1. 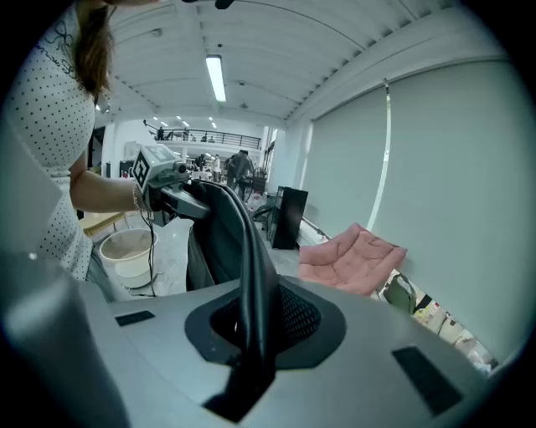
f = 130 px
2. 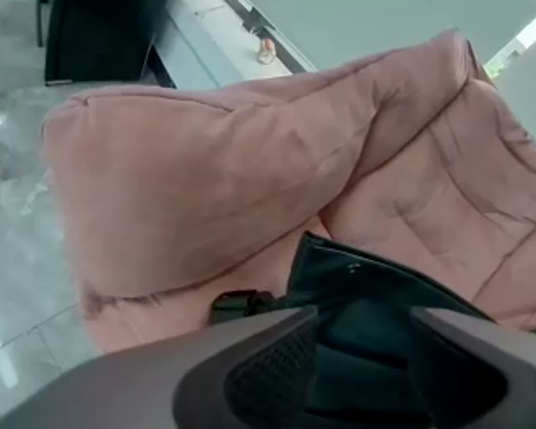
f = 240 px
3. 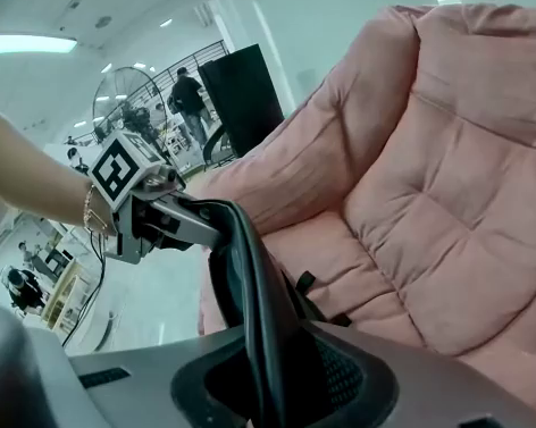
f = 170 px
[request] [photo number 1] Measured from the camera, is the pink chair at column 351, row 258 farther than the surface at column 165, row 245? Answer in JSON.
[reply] {"value": false}
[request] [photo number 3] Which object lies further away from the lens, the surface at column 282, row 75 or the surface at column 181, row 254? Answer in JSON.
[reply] {"value": "surface at column 282, row 75"}
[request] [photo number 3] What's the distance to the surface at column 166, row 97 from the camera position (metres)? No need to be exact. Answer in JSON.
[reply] {"value_m": 3.0}
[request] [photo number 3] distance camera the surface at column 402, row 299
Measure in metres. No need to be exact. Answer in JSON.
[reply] {"value_m": 0.2}
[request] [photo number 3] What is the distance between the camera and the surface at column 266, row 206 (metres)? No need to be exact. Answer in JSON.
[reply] {"value_m": 0.4}
